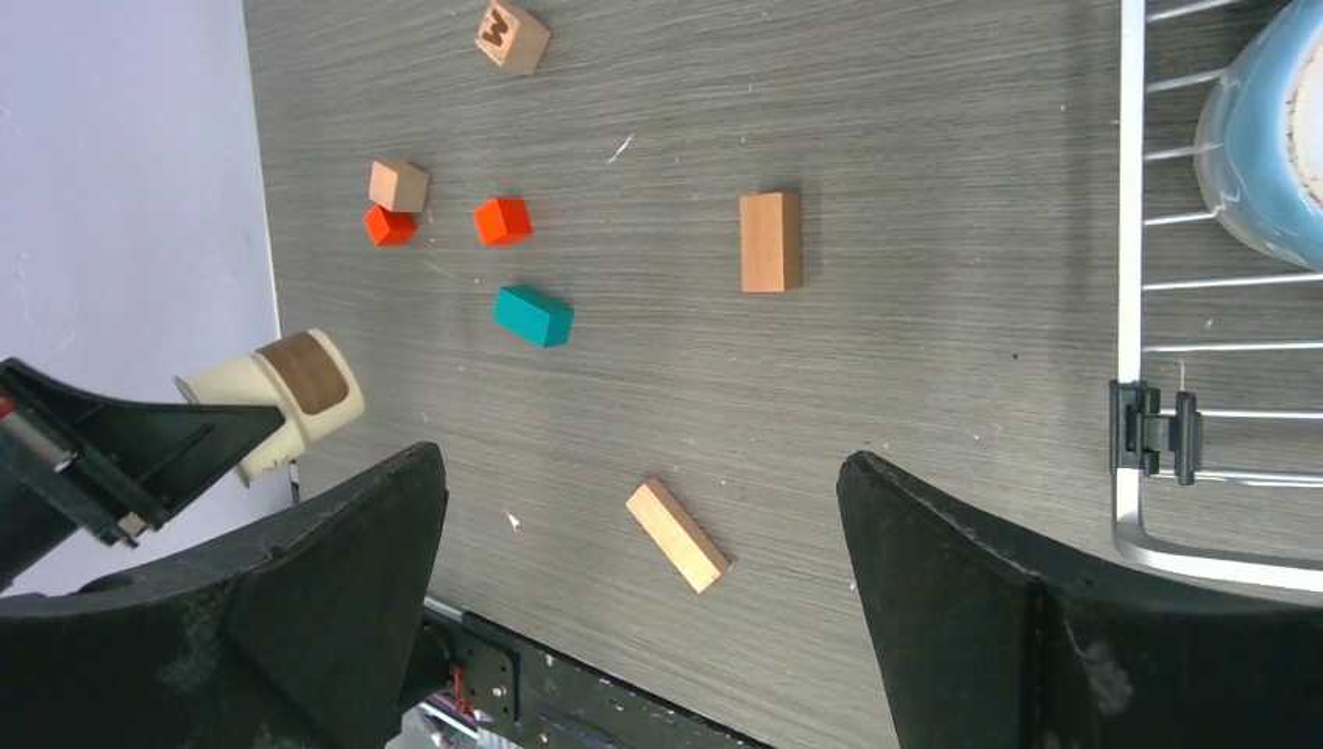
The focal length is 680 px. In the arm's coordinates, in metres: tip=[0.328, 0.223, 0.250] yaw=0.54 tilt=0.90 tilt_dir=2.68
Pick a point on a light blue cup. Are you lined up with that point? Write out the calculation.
Light blue cup: at (1261, 120)
Going straight down, the gripper lands at: (905, 360)
Error right in the picture ~ 0.111 m
Error up in the picture ~ 0.079 m
Picture right, in the arm's axes = (cos(yaw), sin(yaw)) = (cos(0.54), sin(0.54)) = (0.858, 0.514)
Picture up, in the arm's axes = (-sin(yaw), cos(yaw)) = (-0.514, 0.858)
Move = error right * picture right + error up * picture up = 0.111 * (0.858, 0.514) + 0.079 * (-0.514, 0.858) = (0.055, 0.125) m
New position = tip + move = (0.328, 0.223) + (0.055, 0.125) = (0.383, 0.348) m
Distance to move = sqrt(0.055**2 + 0.125**2) = 0.137 m
Lined up (within 0.02 m)? 0.137 >= 0.02, so no
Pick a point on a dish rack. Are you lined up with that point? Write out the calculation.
Dish rack: at (1242, 358)
Going straight down, the gripper lands at: (905, 360)
Error right in the picture ~ 0.132 m
Error up in the picture ~ 0.010 m
Picture right, in the arm's axes = (cos(yaw), sin(yaw)) = (cos(0.54), sin(0.54)) = (0.858, 0.514)
Picture up, in the arm's axes = (-sin(yaw), cos(yaw)) = (-0.514, 0.858)
Move = error right * picture right + error up * picture up = 0.132 * (0.858, 0.514) + 0.010 * (-0.514, 0.858) = (0.108, 0.076) m
New position = tip + move = (0.328, 0.223) + (0.108, 0.076) = (0.436, 0.299) m
Distance to move = sqrt(0.108**2 + 0.076**2) = 0.132 m
Lined up (within 0.02 m)? 0.132 >= 0.02, so no
